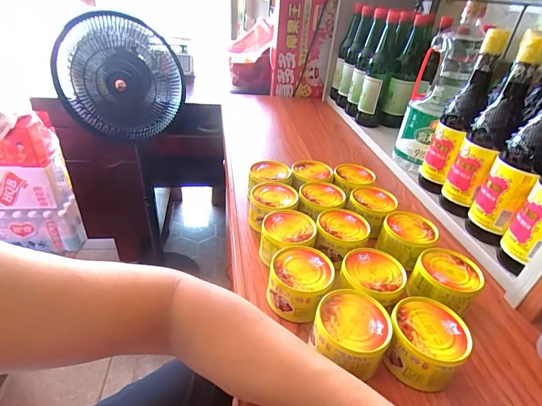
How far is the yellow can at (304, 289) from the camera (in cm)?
36.8
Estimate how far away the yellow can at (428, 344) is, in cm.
31.9
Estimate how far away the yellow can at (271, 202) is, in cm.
48.9
